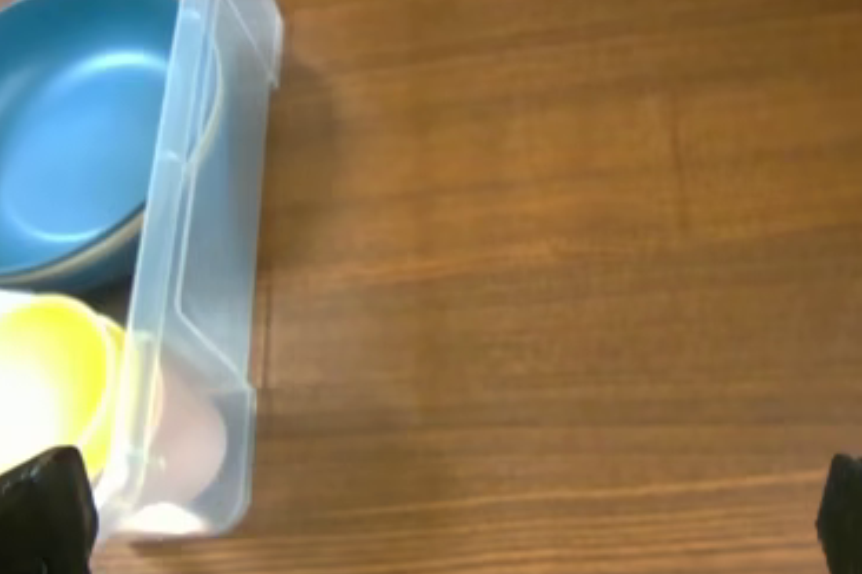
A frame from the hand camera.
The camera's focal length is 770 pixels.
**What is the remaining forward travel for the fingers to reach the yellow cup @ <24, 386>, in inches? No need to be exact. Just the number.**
6

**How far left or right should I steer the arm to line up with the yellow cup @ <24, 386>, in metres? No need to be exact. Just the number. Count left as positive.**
0.17

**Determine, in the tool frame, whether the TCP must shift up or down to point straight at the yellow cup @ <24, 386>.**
down

